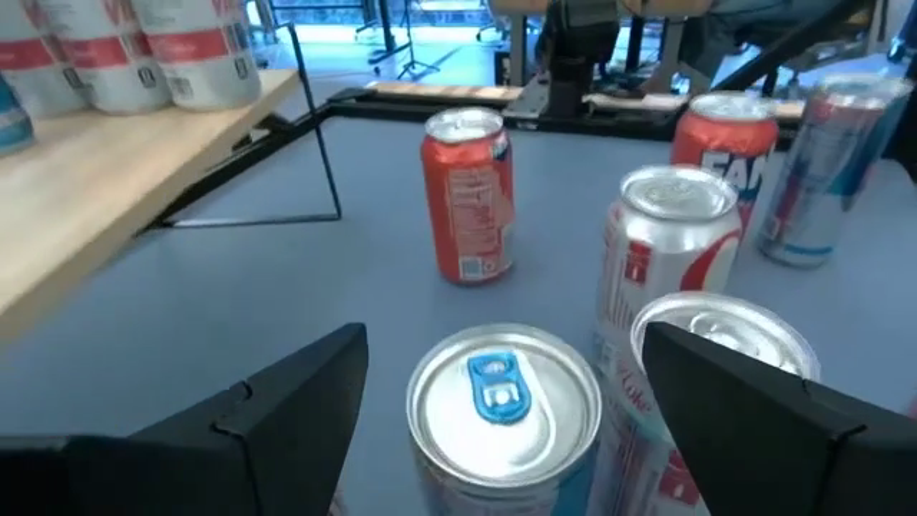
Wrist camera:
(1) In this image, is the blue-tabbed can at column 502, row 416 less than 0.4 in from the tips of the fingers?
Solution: no
